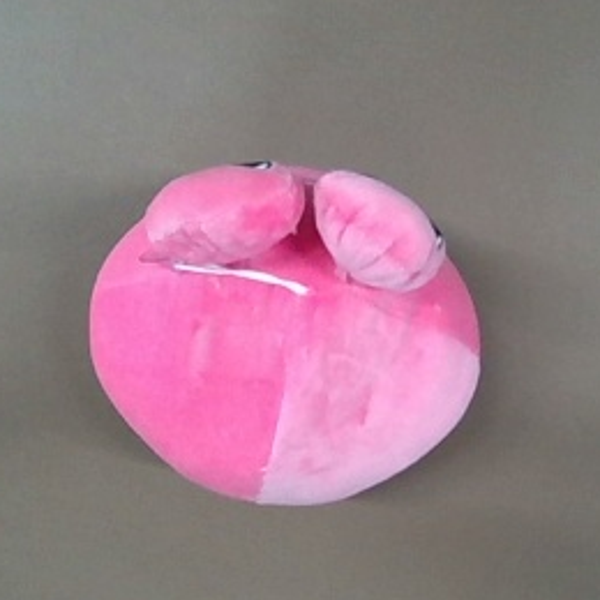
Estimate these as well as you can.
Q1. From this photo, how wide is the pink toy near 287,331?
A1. Something like 17.9 cm.

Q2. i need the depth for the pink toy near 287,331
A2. That's 36.2 cm.

